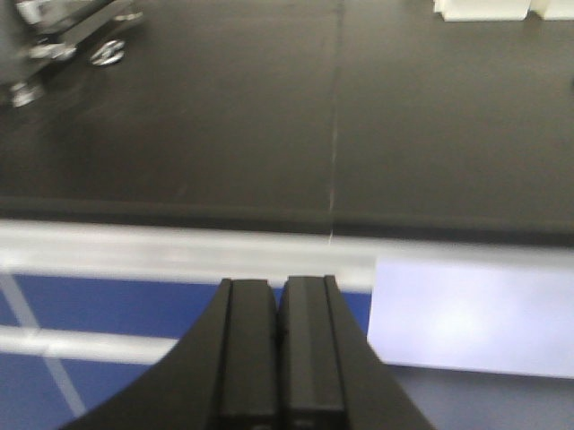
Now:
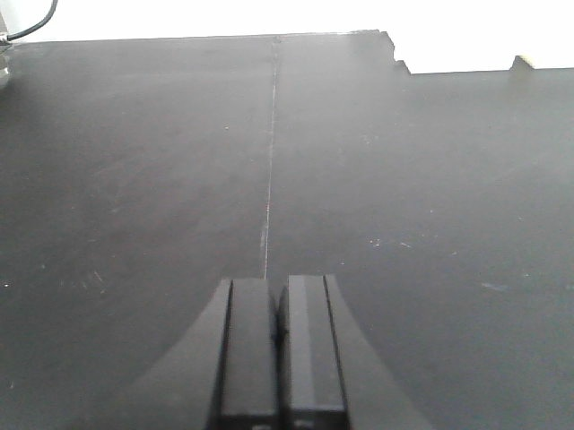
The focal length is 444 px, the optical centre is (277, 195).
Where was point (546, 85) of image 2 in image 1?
[550, 29]
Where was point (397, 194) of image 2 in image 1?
[424, 83]
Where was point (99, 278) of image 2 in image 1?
[233, 113]
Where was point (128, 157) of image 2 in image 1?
[238, 62]
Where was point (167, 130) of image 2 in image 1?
[262, 49]
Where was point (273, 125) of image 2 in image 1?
[339, 48]
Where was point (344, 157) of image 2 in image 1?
[390, 65]
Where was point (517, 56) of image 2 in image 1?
[530, 11]
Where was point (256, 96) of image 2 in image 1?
[325, 32]
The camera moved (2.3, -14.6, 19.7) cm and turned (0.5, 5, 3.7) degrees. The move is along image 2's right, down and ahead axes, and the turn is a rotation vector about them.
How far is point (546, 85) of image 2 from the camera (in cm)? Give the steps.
Same point in image 1: (550, 29)
Lens distortion: small
Corrected for the turn = (550, 29) rotated by (-0.5, -5, -3.7) degrees = (488, 26)
Disparity in y = 26 − 85 = -59 px
Pixels from centre = 26 − 195 = -169 px
Depth = (focal length × move down − pixels from centre × move ahead) ÷ disparity = (444 × (-14.6) − (-169) × 19.7) ÷ (-59) = (-6482.4 − (-3329.3)) ÷ (-59) = -3153.1 ÷ (-59) = 53.4 cm
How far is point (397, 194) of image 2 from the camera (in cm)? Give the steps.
Same point in image 1: (424, 83)
Lens distortion: small
Corrected for the turn = (424, 83) rotated by (-0.5, -5, -3.7) degrees = (375, 82)
Disparity in y = 82 − 194 = -112 px
Pixels from centre = 82 − 195 = -113 px
Depth = (focal length × move down − pixels from centre × move ahead) ÷ disparity = (444 × (-14.6) − (-113) × 19.7) ÷ (-112) = (-6482.4 − (-2226.1)) ÷ (-112) = -4256.3 ÷ (-112) = 38.0 cm
